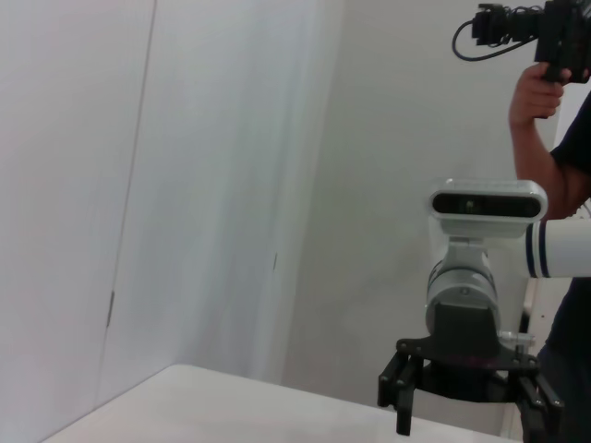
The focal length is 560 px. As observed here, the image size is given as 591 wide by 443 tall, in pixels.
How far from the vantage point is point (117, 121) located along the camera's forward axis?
60.9 cm

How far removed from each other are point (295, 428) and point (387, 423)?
16.8 centimetres

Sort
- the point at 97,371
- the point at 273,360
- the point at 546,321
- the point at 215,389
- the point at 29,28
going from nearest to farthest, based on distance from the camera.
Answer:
the point at 29,28
the point at 97,371
the point at 215,389
the point at 273,360
the point at 546,321

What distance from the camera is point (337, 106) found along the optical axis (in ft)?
5.575

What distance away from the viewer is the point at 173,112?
727 millimetres

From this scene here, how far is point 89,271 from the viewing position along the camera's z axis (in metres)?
0.610

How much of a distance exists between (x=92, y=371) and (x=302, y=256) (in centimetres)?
112.2

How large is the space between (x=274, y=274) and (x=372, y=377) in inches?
20.44

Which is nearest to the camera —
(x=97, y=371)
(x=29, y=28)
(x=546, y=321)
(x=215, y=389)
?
(x=29, y=28)

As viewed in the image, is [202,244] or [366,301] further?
[366,301]

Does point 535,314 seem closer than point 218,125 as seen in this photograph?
No

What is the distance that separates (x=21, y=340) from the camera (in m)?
0.525

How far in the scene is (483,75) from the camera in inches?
62.16

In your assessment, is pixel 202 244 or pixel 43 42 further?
pixel 202 244

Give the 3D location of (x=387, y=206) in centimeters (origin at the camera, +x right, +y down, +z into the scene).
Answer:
(29.0, -5.3, 166.7)

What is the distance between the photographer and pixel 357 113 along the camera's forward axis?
66.22 inches

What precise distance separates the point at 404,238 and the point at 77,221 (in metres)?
1.219

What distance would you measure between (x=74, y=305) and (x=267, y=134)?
629 millimetres

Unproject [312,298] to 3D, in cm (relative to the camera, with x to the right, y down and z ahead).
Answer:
(7.2, 23.2, 174.7)

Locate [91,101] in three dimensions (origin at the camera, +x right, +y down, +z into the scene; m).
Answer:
(-0.194, -0.122, 0.559)

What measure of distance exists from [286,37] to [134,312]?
672mm

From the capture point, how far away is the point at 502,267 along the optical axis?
1.603 m

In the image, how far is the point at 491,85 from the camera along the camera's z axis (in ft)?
5.164
